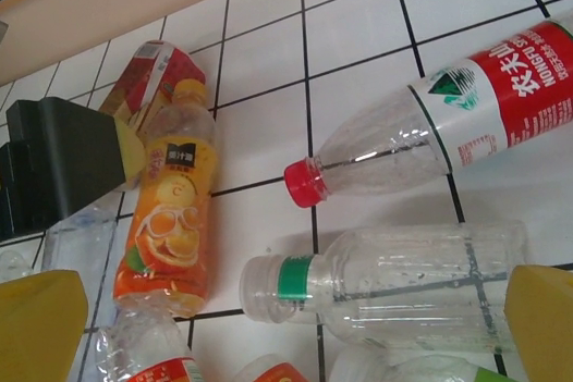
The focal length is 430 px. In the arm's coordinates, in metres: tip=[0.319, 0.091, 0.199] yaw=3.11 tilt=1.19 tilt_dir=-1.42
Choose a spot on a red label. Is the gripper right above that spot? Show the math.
Red label: pixel (538, 70)
Going straight down, the gripper lands: below the picture
Error right in the picture ≈ 0.097 m
Error up in the picture ≈ 0.146 m
Picture right, in the arm's axes = (cos(yaw), sin(yaw)) = (cos(3.11), sin(3.11)) = (-1.000, 0.032)
Picture up, in the arm's axes = (-sin(yaw), cos(yaw)) = (-0.032, -1.000)
Move = error right × picture right + error up × picture up = 0.097 × (-1.000, 0.032) + 0.146 × (-0.032, -1.000) = (-0.102, -0.143) m
New position = tip + move = (0.319, 0.091) + (-0.102, -0.143) = (0.217, -0.052) m
Length of the move = √((-0.102)² + (-0.143)²) = 0.176 m
Lined up (within 0.02 m)? 0.176 ≥ 0.02, so no
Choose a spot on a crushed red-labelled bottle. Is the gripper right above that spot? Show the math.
Crushed red-labelled bottle: pixel (564, 68)
Going straight down, the gripper lands: below the picture
Error right in the picture ≈ 0.110 m
Error up in the picture ≈ 0.144 m
Picture right, in the arm's axes = (cos(yaw), sin(yaw)) = (cos(3.11), sin(3.11)) = (-1.000, 0.032)
Picture up, in the arm's axes = (-sin(yaw), cos(yaw)) = (-0.032, -1.000)
Move = error right × picture right + error up × picture up = 0.110 × (-1.000, 0.032) + 0.144 × (-0.032, -1.000) = (-0.115, -0.140) m
New position = tip + move = (0.319, 0.091) + (-0.115, -0.140) = (0.204, -0.049) m
Length of the move = √((-0.115)² + (-0.140)²) = 0.181 m
Lined up (within 0.02 m)? 0.181 ≥ 0.02, so no
